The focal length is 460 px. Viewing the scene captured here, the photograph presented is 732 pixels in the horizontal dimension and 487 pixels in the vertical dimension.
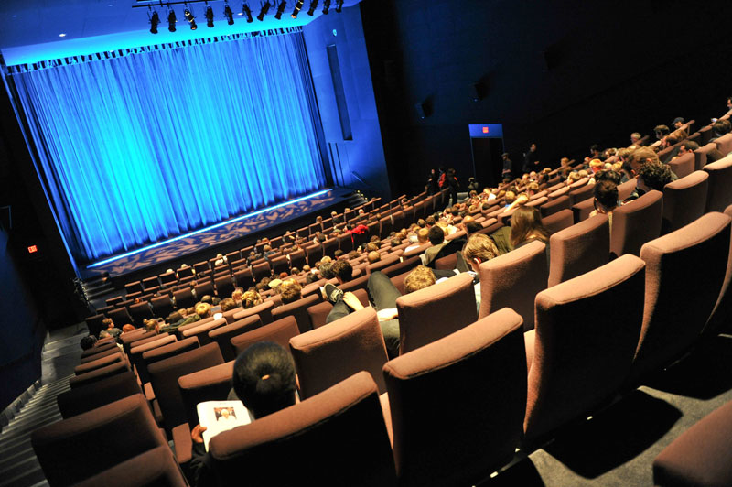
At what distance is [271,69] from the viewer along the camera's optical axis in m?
17.5

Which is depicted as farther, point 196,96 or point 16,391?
point 196,96

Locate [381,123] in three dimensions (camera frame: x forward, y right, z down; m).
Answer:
(14.64, 0.48, -3.79)

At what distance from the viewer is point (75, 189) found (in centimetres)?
1476

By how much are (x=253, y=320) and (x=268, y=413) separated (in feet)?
8.35

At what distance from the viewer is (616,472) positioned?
4.85 ft

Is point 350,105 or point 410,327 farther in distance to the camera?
point 350,105

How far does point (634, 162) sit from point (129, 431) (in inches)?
183

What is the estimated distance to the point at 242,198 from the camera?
17.8 metres

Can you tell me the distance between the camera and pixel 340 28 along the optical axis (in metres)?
15.0

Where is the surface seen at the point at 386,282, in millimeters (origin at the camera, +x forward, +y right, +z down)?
(3004, 133, 251)

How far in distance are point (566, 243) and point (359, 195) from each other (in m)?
14.4

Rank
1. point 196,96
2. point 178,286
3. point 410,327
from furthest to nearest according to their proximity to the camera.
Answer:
point 196,96
point 178,286
point 410,327

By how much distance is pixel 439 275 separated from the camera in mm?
3164

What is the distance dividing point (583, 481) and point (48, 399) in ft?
22.2

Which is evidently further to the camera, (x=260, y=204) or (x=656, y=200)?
(x=260, y=204)

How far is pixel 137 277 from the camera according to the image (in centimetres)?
1297

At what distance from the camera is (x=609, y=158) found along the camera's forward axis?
6875mm

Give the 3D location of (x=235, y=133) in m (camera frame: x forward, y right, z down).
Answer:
(17.45, -4.89, -4.14)

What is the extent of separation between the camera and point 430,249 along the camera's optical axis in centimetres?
412

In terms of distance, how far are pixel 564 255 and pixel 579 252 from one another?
114 millimetres

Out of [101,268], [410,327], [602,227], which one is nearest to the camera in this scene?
[410,327]

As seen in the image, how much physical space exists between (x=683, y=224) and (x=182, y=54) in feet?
55.3
